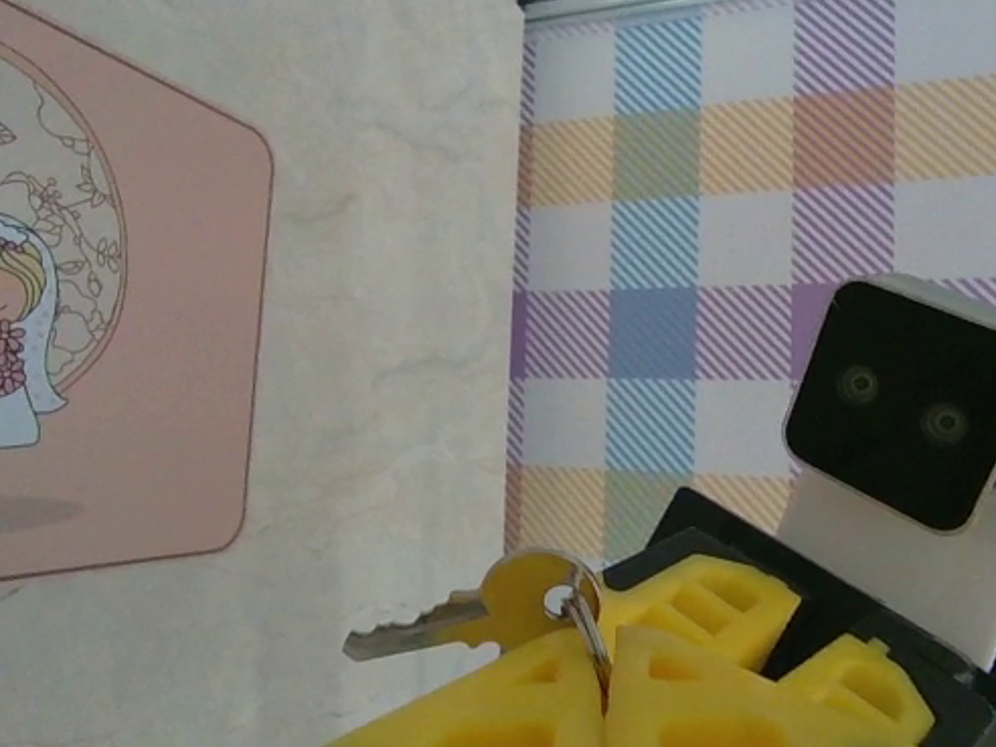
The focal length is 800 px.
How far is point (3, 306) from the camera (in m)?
0.237
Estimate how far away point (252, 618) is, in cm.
44.4
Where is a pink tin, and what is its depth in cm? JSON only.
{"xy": [144, 330], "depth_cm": 28.2}
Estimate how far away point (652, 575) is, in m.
0.141
